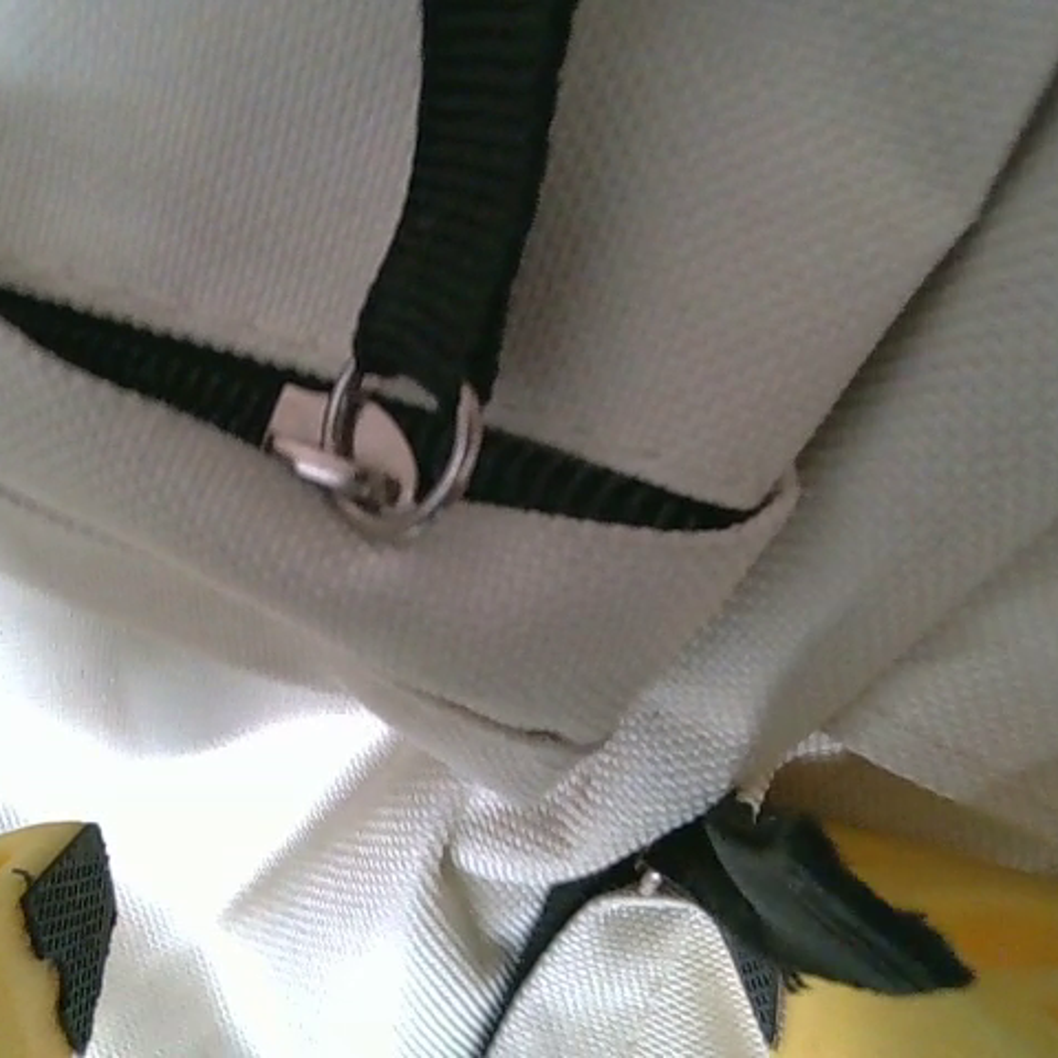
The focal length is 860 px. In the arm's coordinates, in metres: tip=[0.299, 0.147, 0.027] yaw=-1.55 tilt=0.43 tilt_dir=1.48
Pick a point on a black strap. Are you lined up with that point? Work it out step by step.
Black strap: pixel (494, 54)
Going straight down, the gripper lands at: (416, 856)
Error right in the image ≈ 0.009 m
Error up in the image ≈ 0.076 m
Image right, in the arm's axes = (cos(yaw), sin(yaw)) = (cos(-1.55), sin(-1.55)) = (0.021, -1.000)
Image up, in the arm's axes = (-sin(yaw), cos(yaw)) = (1.000, 0.021)
Move = error right × image right + error up × image up = 0.009 × (0.021, -1.000) + 0.076 × (1.000, 0.021) = (0.076, -0.007) m
Goal = tip + move = (0.299, 0.147) + (0.076, -0.007) = (0.375, 0.140) m
Distance to move = √(0.076² + (-0.007)²) = 0.076 m
Lined up (within 0.02 m)? 0.076 ≥ 0.02, so no
